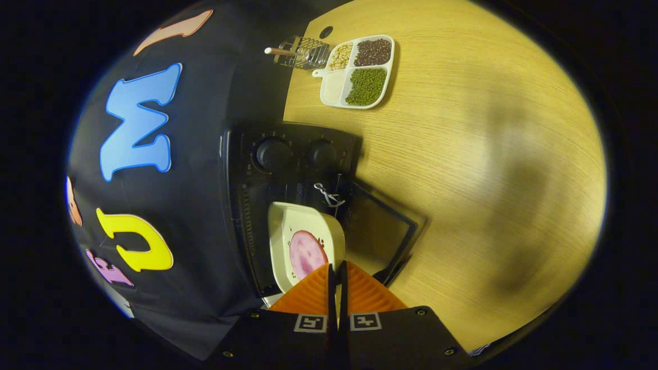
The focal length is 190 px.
- Where along the depth axis is the black electric oven near column 288, row 163, counting from the camera?
[1] 8 inches [2] 5 inches [3] 3 inches
- 1
- Is the distance from the camera to the wooden table near column 479, row 169 smaller than the distance from the camera to the spot at pixel column 398, row 96?
[1] No [2] Yes
- 2
- Could you estimate how far the spot at pixel column 214, row 149 is from the camera?
[1] 8 inches [2] 17 inches
- 2
- Depth-wise, the spot at pixel column 449, row 287 or the spot at pixel column 271, row 83: which comes first?
[1] the spot at pixel column 449, row 287 [2] the spot at pixel column 271, row 83
- 1
- the spot at pixel column 260, row 195 vs the spot at pixel column 184, row 212, which is further away
[1] the spot at pixel column 260, row 195 [2] the spot at pixel column 184, row 212
- 2
- Is distance camera to the cream plate near column 281, row 231 smaller than 20 inches?
[1] Yes [2] No
- 1
- depth from camera for the spot at pixel column 264, row 196
[1] 8 inches [2] 14 inches
- 1
